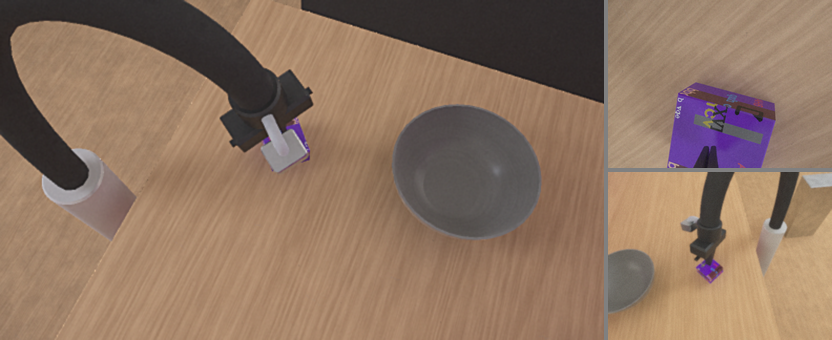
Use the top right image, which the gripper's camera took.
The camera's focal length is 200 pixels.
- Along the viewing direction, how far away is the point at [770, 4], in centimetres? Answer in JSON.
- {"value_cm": 12.9}
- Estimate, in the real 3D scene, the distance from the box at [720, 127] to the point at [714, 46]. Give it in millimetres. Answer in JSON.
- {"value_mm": 59}
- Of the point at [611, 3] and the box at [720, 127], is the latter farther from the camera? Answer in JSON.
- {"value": false}
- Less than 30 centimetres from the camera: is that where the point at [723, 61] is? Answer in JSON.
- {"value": true}
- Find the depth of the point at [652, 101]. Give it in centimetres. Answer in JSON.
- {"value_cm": 16.7}
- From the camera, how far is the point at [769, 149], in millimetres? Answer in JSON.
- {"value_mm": 151}
